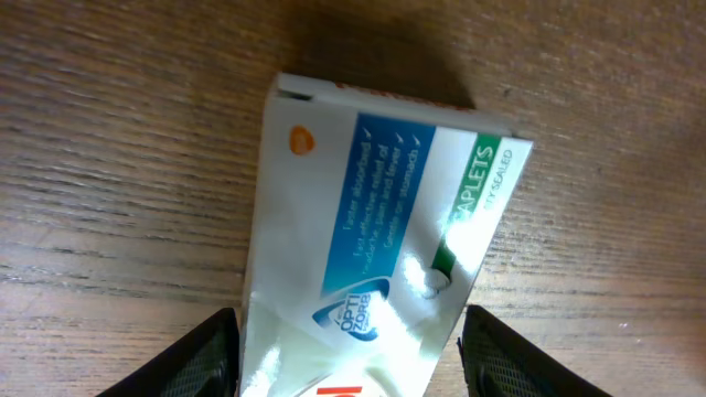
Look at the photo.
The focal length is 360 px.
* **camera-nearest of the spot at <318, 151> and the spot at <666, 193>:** The spot at <318, 151>.
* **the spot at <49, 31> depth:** 7 cm.
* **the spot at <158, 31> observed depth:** 7 cm.
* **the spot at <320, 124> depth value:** 6 cm.
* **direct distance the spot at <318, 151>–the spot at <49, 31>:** 6 cm.
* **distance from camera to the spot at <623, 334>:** 15 cm.
